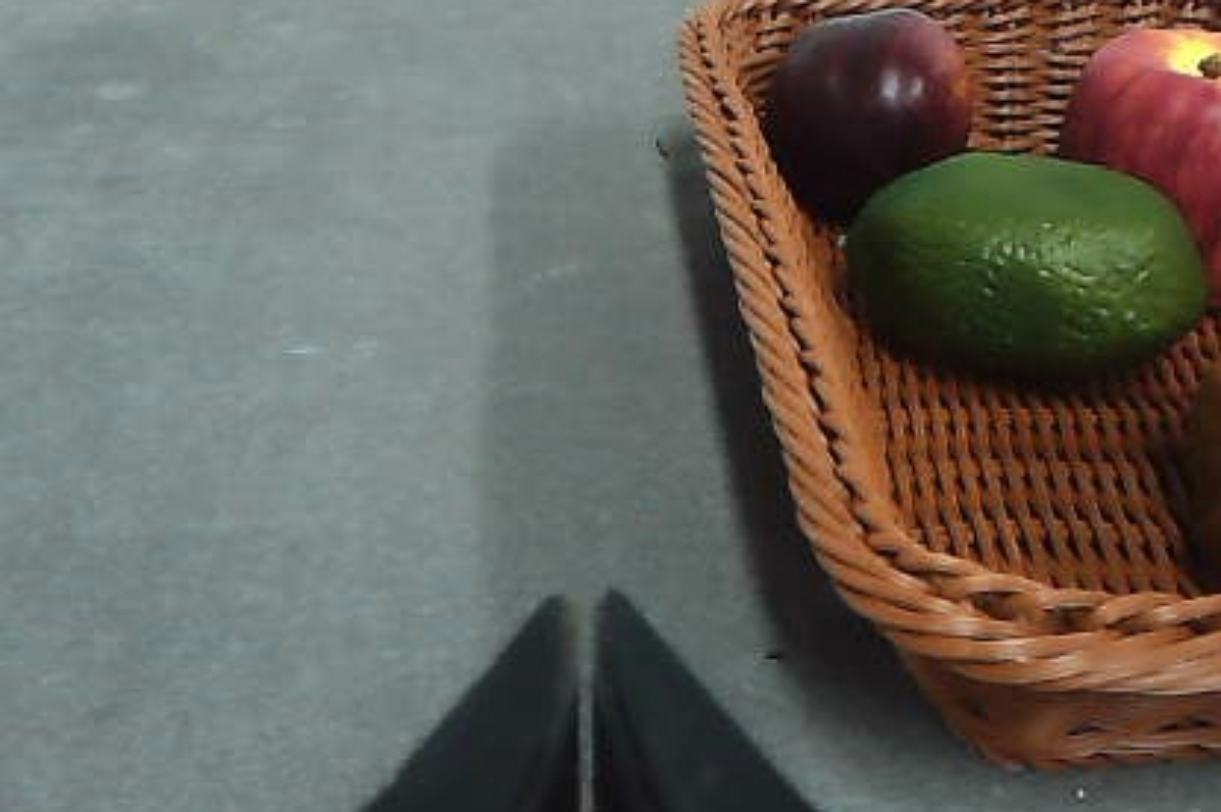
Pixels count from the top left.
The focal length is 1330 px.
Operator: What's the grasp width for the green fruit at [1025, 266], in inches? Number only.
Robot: 2.1
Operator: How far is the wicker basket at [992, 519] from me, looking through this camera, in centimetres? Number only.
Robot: 29.7
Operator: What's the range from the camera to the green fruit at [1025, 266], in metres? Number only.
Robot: 0.309
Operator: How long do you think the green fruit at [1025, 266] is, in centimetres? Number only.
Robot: 8.4
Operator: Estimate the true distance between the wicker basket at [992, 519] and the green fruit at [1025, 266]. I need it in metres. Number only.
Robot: 0.059
